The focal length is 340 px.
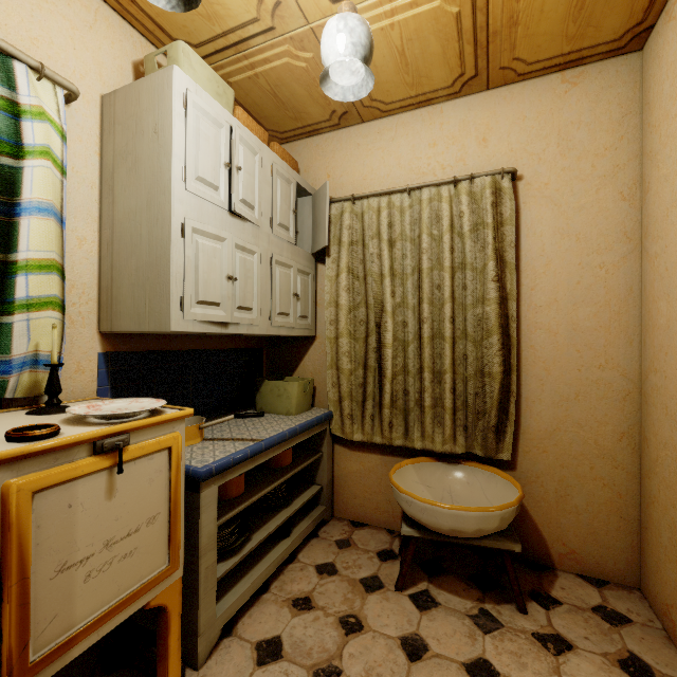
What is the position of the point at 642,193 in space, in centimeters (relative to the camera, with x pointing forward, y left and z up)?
(183, -164, 79)

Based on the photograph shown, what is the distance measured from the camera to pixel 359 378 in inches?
94.3

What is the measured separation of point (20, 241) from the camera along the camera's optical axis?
123cm

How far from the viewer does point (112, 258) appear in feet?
5.12

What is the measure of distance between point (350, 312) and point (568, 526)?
184cm

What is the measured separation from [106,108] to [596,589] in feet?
11.4

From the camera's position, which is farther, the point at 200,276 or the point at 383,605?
the point at 383,605

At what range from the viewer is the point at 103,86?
1608mm

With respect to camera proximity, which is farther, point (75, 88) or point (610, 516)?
point (610, 516)

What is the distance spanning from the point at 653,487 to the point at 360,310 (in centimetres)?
186

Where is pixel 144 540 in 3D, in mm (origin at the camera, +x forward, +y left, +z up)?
(1120, 642, -667)

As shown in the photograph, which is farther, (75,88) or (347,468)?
(347,468)

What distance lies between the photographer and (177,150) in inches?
56.2

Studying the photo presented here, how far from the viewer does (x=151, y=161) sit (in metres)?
1.46

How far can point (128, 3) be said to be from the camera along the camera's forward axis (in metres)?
1.62

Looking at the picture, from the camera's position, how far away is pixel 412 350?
7.48ft

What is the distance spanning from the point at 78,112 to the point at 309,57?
1223 millimetres

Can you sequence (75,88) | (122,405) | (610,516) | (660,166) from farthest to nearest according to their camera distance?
(610,516) → (660,166) → (75,88) → (122,405)

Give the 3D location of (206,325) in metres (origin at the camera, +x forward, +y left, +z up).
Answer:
(1.58, 0.62, 0.06)

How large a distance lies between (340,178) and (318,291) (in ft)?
2.84

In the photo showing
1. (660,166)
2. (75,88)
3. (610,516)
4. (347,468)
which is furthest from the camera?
(347,468)

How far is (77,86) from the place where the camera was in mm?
1509

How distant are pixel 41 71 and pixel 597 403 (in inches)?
118
